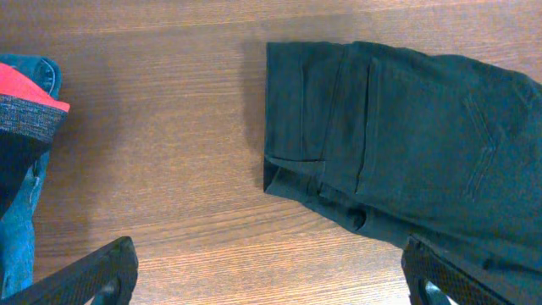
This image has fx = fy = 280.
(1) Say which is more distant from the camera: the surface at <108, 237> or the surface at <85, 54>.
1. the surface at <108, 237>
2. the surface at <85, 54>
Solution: 2
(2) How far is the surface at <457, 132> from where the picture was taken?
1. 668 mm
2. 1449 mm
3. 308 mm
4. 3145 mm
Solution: 3
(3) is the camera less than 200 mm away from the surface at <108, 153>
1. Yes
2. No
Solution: 2
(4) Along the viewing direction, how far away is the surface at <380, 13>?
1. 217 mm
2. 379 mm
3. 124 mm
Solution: 2
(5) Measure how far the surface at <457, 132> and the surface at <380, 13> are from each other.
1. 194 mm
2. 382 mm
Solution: 1
